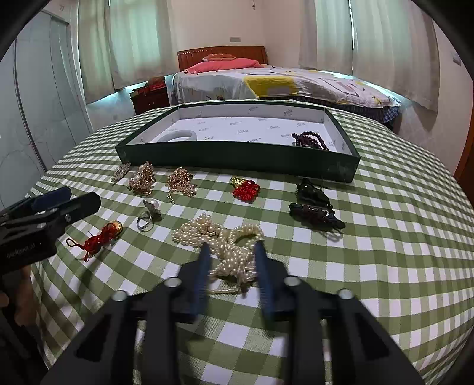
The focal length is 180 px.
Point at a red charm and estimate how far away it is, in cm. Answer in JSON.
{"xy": [249, 189], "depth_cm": 16.9}
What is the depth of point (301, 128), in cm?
29.0
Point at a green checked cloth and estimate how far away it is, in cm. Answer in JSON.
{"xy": [381, 254], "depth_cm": 10.8}
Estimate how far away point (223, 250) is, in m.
0.125
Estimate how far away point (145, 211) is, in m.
0.168
